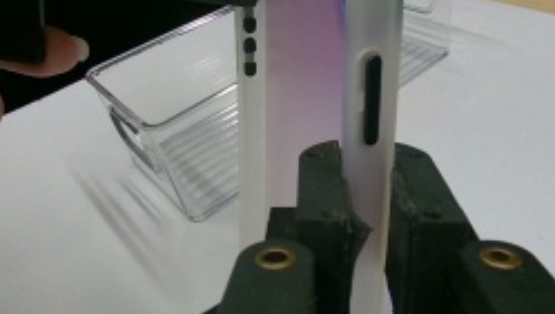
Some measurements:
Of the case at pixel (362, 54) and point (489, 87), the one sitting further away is point (489, 87).
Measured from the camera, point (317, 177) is 3.5 inches away.
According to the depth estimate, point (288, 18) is 5.5 inches from the camera.
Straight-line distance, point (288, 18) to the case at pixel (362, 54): 2.7 inches.
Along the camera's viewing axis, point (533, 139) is 11.4 inches out.
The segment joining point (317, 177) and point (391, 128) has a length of 0.6 inches.
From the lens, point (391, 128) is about 3.2 inches away.
